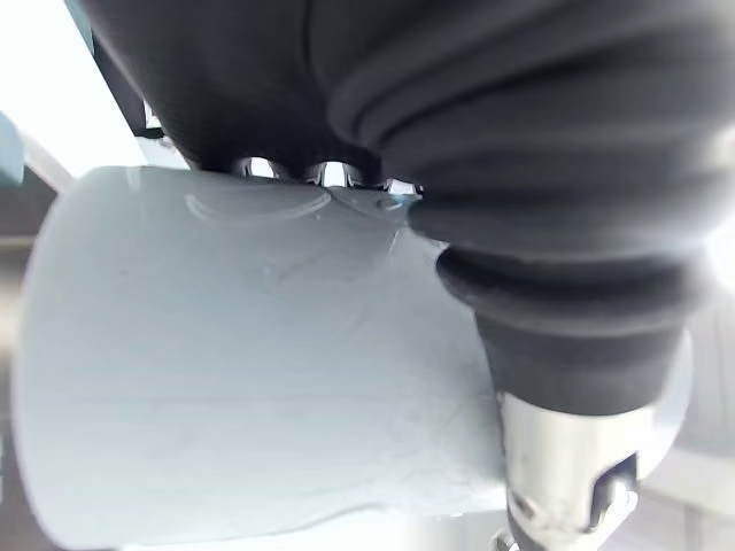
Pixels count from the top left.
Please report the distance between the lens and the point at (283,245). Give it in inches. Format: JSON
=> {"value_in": 3.0}
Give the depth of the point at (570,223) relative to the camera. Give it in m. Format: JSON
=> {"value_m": 0.046}
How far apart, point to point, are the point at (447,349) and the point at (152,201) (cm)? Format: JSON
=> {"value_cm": 7.2}
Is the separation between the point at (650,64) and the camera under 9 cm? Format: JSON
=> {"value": true}
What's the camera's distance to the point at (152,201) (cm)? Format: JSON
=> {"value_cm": 7.4}
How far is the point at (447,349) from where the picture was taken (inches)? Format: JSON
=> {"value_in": 3.2}
